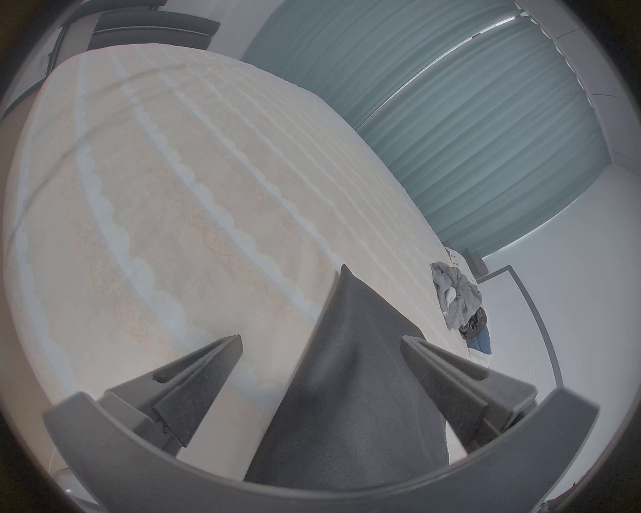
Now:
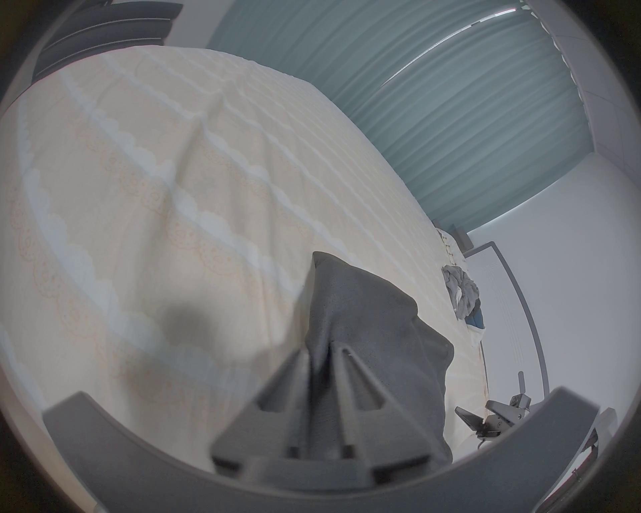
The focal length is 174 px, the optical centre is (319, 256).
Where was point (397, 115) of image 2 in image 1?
[404, 128]
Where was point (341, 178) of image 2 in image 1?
[264, 111]
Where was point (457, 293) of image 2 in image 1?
[449, 293]
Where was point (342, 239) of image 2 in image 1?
[212, 118]
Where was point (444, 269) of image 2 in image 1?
[434, 264]
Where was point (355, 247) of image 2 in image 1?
[225, 127]
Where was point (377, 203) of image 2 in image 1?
[313, 145]
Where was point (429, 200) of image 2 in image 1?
[439, 218]
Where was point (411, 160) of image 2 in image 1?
[418, 174]
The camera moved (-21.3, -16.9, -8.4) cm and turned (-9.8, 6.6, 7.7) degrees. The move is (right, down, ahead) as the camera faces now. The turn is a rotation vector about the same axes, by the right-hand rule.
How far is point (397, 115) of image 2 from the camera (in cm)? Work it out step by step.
Match in image 1: (404, 128)
Lens distortion: too large to triangulate
Estimated depth ≈ 106.6 cm
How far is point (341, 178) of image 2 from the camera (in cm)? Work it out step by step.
Match in image 1: (264, 111)
Lens distortion: too large to triangulate
Estimated depth ≈ 28.7 cm
